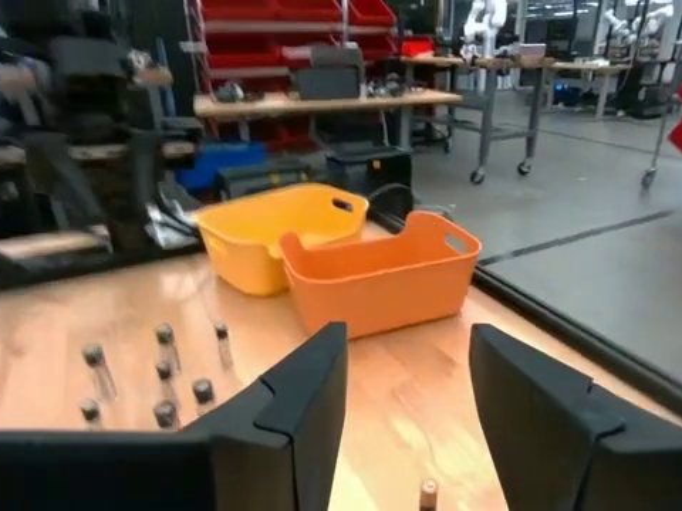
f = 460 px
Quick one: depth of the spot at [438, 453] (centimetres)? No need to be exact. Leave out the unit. 34
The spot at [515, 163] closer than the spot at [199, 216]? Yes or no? No.
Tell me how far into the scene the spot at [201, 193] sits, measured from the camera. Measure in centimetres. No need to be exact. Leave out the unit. 252
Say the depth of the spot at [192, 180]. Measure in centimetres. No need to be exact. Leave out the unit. 249
